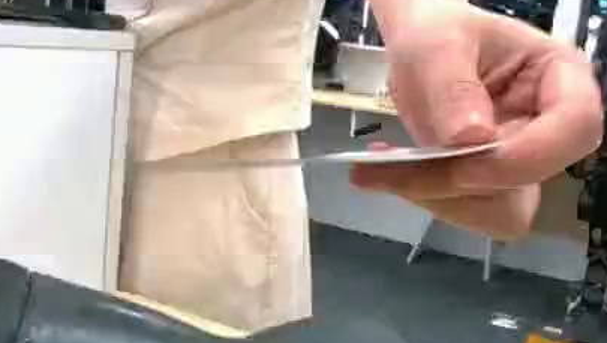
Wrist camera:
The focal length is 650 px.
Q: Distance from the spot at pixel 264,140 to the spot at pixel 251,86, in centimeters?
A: It comes to 6 centimeters.
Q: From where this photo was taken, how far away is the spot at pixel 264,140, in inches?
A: It's roughly 26 inches from the lens.
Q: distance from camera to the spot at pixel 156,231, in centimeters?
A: Its depth is about 64 centimeters.
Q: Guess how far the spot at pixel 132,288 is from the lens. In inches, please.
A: Somewhere near 26 inches.
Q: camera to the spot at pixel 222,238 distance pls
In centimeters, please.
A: Around 65 centimeters.
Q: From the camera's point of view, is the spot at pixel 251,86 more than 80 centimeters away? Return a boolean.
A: false
